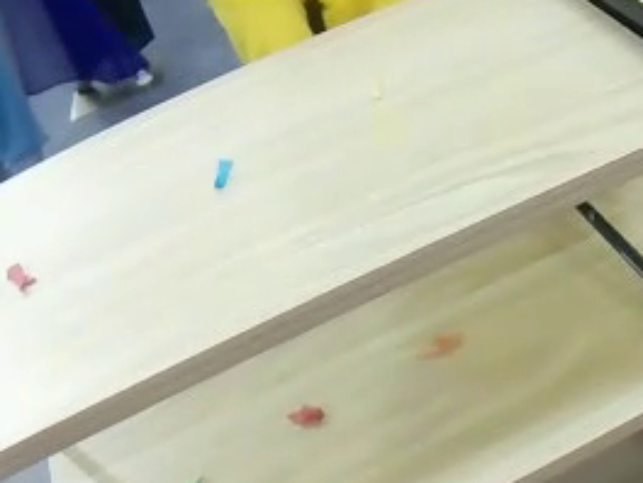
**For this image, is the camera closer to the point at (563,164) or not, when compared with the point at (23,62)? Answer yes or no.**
yes

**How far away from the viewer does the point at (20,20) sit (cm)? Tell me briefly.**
The point at (20,20) has a depth from the camera of 263.1 centimeters.

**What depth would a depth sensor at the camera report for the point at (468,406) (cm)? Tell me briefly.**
Relative to the camera, the point at (468,406) sits at a depth of 49.7 centimeters.

